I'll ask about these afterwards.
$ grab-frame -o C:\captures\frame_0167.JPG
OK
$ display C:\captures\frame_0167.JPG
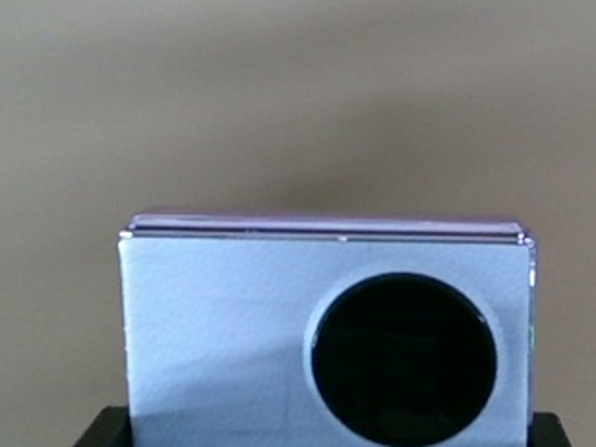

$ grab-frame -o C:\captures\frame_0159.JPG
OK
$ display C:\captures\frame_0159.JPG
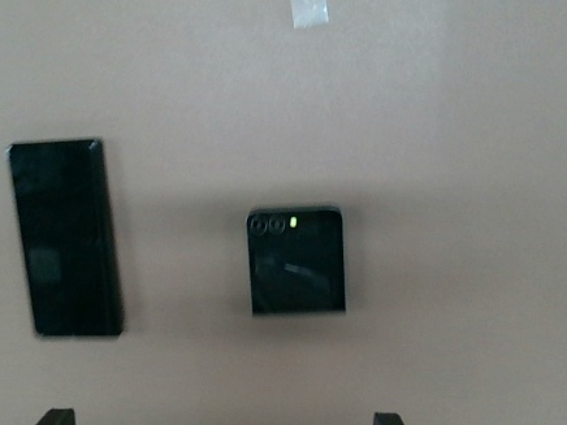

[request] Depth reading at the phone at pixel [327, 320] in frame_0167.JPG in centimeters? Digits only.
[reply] 12.8
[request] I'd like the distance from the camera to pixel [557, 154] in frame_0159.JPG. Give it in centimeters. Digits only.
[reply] 36.7
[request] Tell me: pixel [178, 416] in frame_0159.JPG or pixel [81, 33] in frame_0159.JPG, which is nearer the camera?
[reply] pixel [81, 33] in frame_0159.JPG
